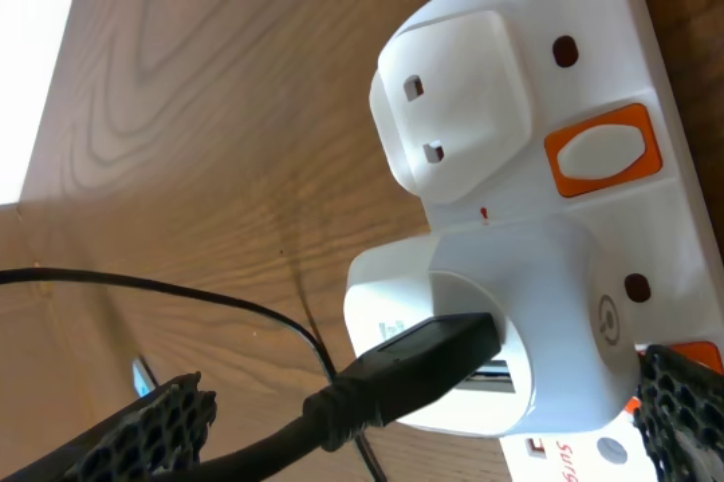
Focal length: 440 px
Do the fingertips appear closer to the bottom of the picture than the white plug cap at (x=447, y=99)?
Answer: Yes.
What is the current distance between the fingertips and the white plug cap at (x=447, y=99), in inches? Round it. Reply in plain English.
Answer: The white plug cap at (x=447, y=99) is 3 in away.
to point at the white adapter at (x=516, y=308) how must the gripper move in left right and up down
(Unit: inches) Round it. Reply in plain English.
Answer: Adjust 1 in to the right and 1 in up.
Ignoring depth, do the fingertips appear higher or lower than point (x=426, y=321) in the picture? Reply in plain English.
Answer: The fingertips are lower in the picture.
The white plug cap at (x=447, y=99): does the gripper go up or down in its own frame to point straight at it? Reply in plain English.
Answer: In gripper coordinates, pointing straight at the white plug cap at (x=447, y=99) requires the gripper to move up.
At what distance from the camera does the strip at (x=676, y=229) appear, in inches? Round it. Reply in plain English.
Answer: Depth: 4 in.
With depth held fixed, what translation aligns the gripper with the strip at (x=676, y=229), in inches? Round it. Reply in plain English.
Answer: About 2 in to the right and 1 in up.
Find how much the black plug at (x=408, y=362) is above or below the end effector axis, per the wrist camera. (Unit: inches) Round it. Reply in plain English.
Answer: 1 in up.
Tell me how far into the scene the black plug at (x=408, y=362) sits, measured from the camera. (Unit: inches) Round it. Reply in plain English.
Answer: Depth: 3 in.
